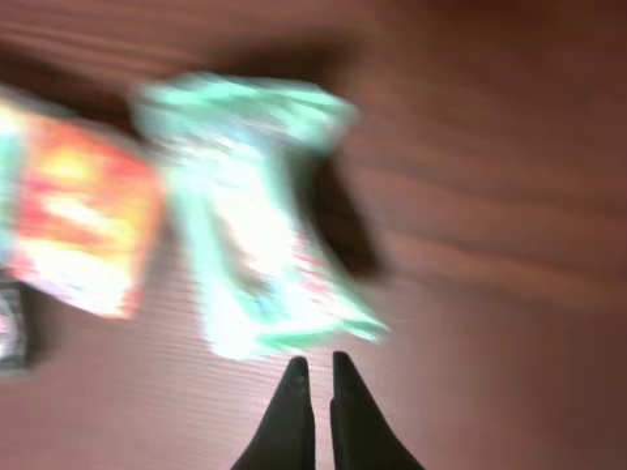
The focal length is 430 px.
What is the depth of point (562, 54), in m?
0.159
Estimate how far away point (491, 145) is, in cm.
17.1
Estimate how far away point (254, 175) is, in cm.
15.8
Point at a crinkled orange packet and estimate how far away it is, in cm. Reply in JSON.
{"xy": [90, 191], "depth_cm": 16.6}
